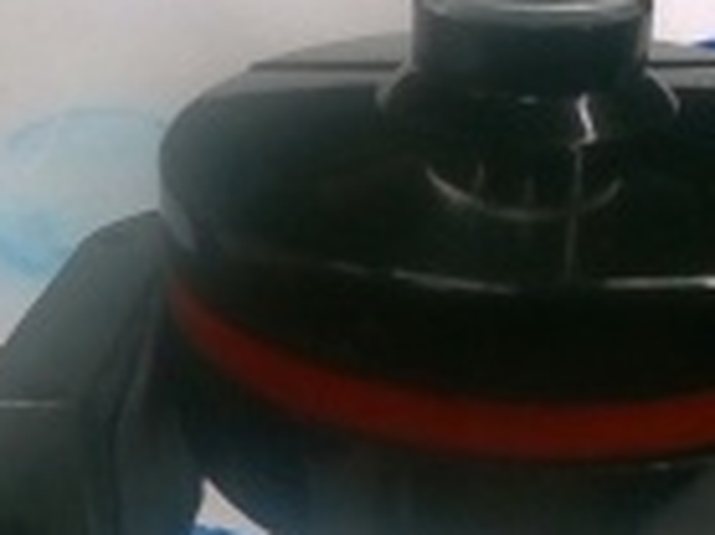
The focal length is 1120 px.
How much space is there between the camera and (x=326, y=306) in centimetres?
7.1

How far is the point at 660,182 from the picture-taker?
7.5 centimetres

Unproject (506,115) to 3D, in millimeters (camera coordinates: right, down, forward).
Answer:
(10, -10, 77)

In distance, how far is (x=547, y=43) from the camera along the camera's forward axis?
0.07 m

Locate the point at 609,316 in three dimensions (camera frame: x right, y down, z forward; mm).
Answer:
(15, 3, 67)

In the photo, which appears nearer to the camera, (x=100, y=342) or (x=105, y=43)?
(x=100, y=342)

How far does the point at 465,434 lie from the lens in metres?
0.07

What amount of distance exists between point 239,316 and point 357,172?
0.01 metres

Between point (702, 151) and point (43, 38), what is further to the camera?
point (43, 38)

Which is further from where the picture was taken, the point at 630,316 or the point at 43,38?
the point at 43,38

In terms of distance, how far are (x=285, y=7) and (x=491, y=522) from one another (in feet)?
0.67

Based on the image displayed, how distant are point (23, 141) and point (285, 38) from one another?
0.06 meters

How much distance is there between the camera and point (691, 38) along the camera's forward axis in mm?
269

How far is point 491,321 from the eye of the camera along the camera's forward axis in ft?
0.22

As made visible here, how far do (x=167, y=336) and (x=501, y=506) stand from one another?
0.03 m

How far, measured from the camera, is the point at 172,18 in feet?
0.83

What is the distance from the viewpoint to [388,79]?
88mm
